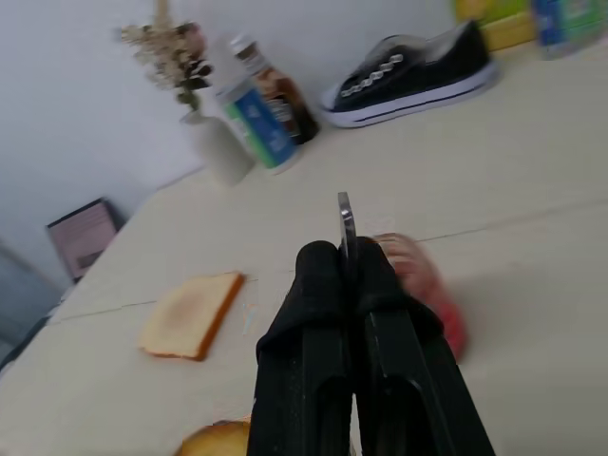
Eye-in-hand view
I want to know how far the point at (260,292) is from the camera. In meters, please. 0.40 m
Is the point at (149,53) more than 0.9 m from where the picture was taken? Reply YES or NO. NO
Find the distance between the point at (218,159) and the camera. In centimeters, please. 64 cm
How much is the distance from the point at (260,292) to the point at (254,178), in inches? 12 in
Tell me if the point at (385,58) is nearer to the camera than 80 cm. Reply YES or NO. YES
